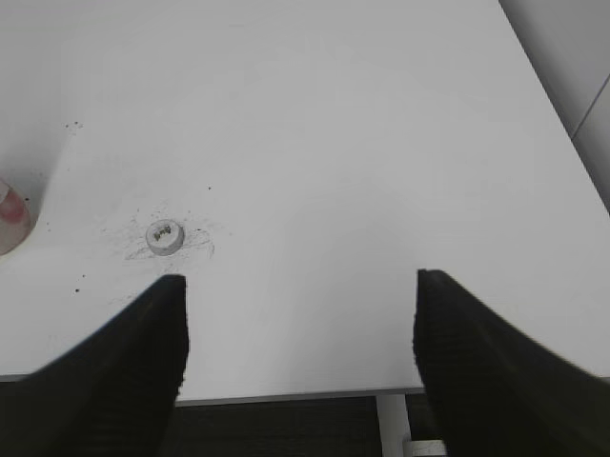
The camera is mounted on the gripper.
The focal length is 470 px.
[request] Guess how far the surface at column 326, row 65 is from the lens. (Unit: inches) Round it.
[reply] It's roughly 20 inches from the lens.
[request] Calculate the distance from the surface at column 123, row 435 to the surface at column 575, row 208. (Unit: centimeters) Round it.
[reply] Roughly 41 centimeters.
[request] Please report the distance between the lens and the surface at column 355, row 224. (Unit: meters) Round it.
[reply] I'd estimate 0.39 meters.
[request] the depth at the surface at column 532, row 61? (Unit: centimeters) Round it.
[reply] The depth is 55 centimeters.
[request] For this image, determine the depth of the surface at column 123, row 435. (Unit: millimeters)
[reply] About 82 millimeters.
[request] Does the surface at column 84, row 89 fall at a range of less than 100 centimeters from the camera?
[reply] yes
